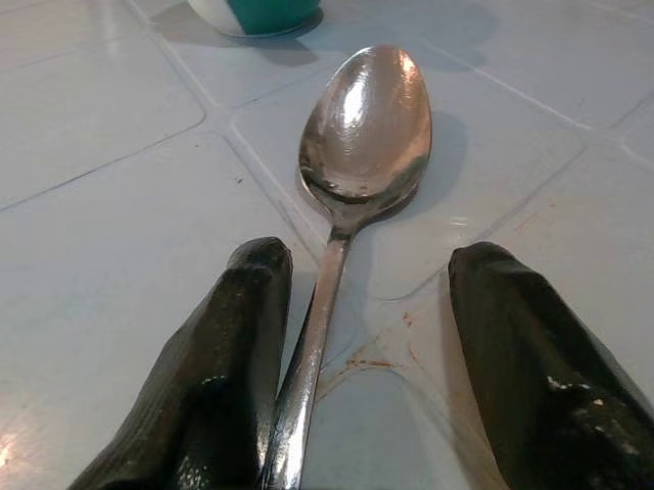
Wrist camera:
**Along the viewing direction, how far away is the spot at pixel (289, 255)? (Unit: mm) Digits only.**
106

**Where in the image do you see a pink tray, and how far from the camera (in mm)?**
Pink tray not found.

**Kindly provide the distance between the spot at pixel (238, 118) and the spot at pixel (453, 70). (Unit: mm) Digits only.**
95

